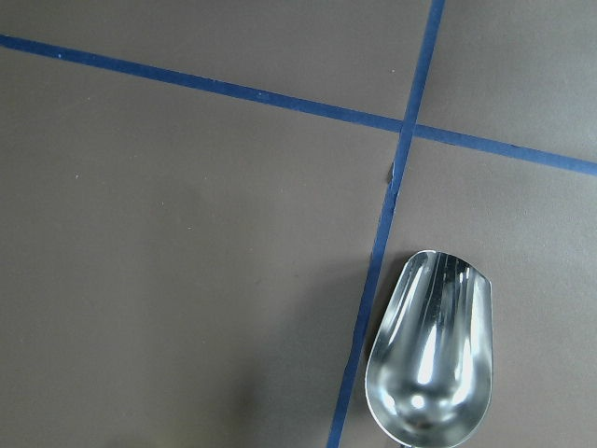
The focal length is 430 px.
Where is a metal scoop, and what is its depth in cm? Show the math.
Position in the image: (431, 350)
Edges: (372, 349), (492, 349)
Size in pixels = 492 − 372 = 120 px
True size ≈ 9.6 cm
Distance = focal length × true size / size in pixels = 430 × 9.6 / 120 = 34.4 cm
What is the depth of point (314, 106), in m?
0.351
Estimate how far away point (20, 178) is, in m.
0.359
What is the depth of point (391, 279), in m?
0.363
